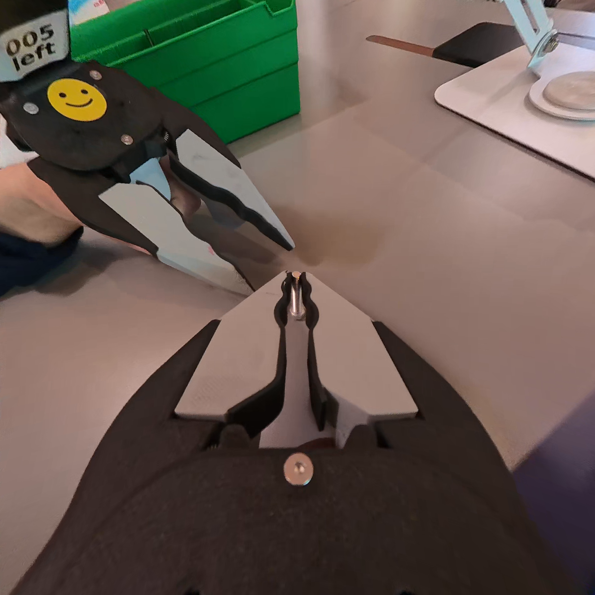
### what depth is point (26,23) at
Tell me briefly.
Somewhere near 10.5 cm.

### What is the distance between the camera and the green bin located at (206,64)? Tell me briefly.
Around 23.9 cm.

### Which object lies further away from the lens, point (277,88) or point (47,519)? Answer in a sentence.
Point (277,88) is farther.

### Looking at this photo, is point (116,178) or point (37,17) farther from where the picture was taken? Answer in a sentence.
The farther one is point (116,178).

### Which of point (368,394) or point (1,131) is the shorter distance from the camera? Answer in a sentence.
It looks like point (368,394) is nearer.

